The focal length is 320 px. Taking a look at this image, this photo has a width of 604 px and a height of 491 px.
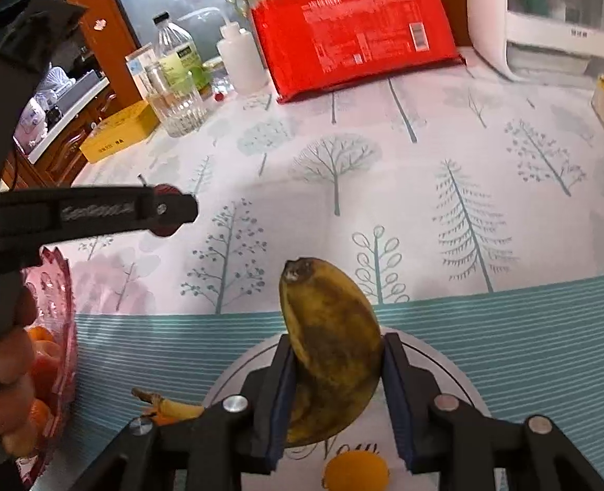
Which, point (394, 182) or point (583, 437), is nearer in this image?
point (583, 437)

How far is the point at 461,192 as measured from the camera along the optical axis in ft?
0.835

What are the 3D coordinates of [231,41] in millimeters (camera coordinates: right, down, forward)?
(-124, -333, 440)

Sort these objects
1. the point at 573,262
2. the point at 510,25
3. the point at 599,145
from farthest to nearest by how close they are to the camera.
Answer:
the point at 510,25 → the point at 599,145 → the point at 573,262

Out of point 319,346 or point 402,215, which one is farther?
point 402,215

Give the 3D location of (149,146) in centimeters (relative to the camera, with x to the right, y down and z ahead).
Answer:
(-26.6, -17.0, 49.2)

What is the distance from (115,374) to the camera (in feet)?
0.780

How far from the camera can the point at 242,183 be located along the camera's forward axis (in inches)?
13.45

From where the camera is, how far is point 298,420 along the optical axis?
109 millimetres

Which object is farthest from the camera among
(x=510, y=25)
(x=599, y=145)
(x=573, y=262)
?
(x=510, y=25)

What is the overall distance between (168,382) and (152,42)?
668mm

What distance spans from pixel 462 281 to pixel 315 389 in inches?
6.08

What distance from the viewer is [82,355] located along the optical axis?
10.28 inches

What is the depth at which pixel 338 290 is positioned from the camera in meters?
0.103

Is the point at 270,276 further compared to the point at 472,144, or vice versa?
the point at 472,144

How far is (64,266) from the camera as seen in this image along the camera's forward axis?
9.34 inches

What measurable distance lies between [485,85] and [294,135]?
0.281m

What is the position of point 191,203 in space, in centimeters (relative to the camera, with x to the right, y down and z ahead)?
(-6.9, -2.6, 18.8)

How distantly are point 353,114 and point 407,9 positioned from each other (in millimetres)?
192

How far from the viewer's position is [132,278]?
11.94 inches

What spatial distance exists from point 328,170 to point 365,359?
243mm

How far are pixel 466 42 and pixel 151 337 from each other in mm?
656

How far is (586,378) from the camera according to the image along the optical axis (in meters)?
0.133
